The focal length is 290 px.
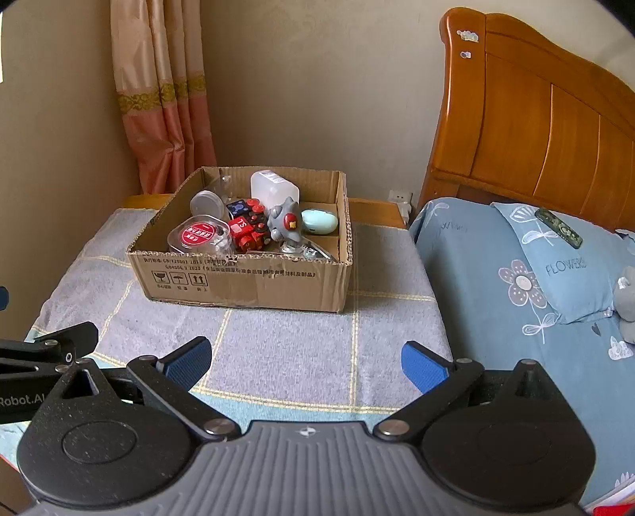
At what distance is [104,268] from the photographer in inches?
14.72

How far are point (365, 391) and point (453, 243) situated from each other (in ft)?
1.644

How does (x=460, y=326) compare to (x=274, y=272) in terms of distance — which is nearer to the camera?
(x=274, y=272)

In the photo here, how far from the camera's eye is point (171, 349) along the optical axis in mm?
295

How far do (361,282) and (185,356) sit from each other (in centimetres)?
30.8

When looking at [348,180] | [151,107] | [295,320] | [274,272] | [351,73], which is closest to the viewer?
[274,272]

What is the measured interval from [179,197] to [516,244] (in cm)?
79.0

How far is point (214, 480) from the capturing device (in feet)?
0.131

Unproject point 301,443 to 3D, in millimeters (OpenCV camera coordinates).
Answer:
(-1, 34, 52)

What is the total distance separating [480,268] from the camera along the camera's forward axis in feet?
1.901

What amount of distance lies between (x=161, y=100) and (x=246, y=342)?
65.1cm

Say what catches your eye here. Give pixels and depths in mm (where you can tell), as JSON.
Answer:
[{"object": "clear lid", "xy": [206, 205]}, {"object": "pale green case", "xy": [320, 222], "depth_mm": 423}, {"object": "red toy train", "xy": [248, 232], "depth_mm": 377}, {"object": "open cardboard box", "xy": [246, 282], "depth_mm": 312}, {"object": "red label", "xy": [203, 234], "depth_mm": 351}, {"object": "cloth", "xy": [286, 337], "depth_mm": 318}]

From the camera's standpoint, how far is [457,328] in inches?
19.68

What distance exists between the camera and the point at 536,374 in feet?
0.227

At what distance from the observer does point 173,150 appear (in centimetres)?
69.3

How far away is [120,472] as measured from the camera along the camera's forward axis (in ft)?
0.118

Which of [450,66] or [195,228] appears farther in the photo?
[450,66]

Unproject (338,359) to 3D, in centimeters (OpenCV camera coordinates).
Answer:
(3.3, 9.1, 30.1)
